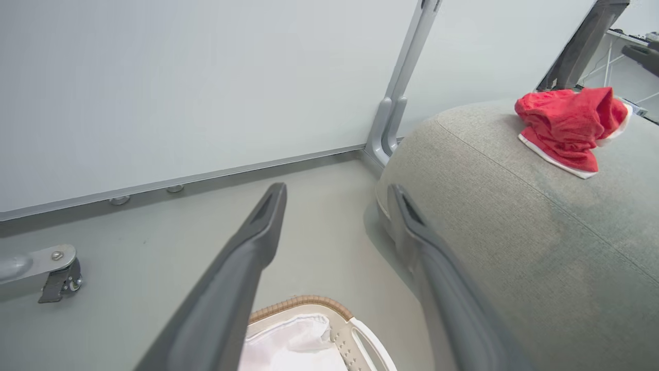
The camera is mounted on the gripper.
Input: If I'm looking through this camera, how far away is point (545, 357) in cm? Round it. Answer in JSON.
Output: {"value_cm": 33}
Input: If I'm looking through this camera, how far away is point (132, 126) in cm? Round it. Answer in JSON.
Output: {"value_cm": 42}
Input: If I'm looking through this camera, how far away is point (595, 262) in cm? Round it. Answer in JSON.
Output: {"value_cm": 29}
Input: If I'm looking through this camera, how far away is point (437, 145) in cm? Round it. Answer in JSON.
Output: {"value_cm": 43}
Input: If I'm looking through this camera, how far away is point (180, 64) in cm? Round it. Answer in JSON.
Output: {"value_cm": 40}
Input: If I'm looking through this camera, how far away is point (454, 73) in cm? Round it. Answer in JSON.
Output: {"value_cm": 83}
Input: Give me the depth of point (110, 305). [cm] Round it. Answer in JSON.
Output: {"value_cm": 40}
